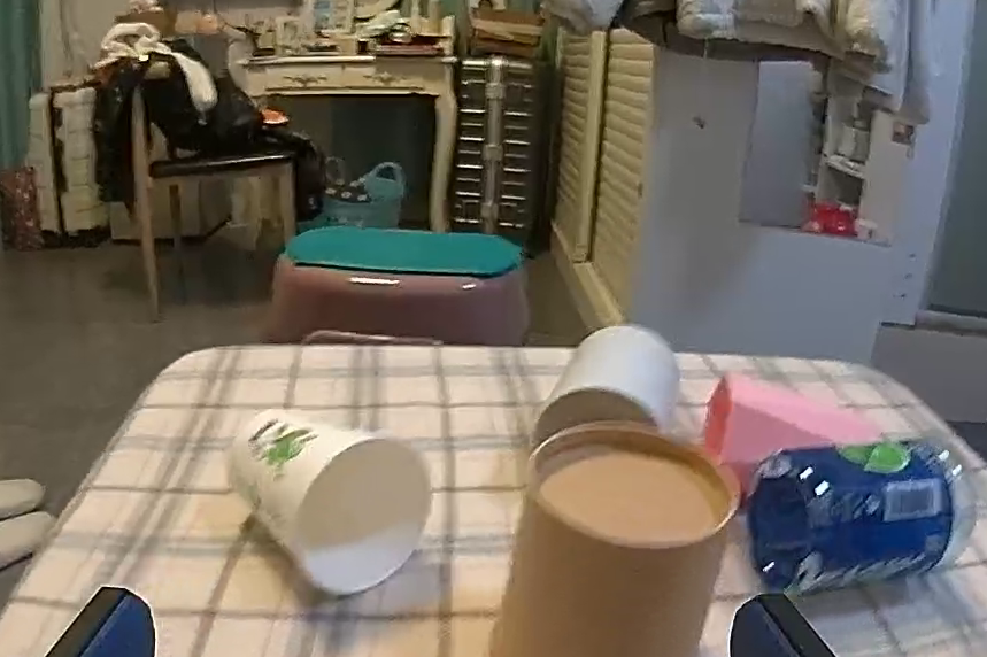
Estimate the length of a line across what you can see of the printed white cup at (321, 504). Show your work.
Real size ≈ 6.2 cm
Endpoints: (303, 574), (342, 427)
Apparent size = √((342 - 303)² + (574 - 427)²) = 152 px
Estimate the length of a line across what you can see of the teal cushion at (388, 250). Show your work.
Real size ≈ 31.0 cm
Endpoints: (289, 245), (520, 257)
Apparent size = √((520 - 289)² + (257 - 245)²) = 231 px
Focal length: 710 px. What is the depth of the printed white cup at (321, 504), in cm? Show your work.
Depth = focal length · real size / apparent size = 710 · 6.2 / 152 = 29.0 cm
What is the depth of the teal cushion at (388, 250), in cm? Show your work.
Depth = focal length · real size / apparent size = 710 · 31.0 / 231 = 95.3 cm
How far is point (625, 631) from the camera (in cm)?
21.6
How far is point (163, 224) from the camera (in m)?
2.325
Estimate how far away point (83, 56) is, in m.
2.555
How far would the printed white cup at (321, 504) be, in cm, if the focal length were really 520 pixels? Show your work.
Depth = focal length · real size / apparent size = 520 · 6.2 / 152 = 21.2 cm
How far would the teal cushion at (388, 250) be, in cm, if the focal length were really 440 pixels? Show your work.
Depth = focal length · real size / apparent size = 440 · 31.0 / 231 = 59.0 cm
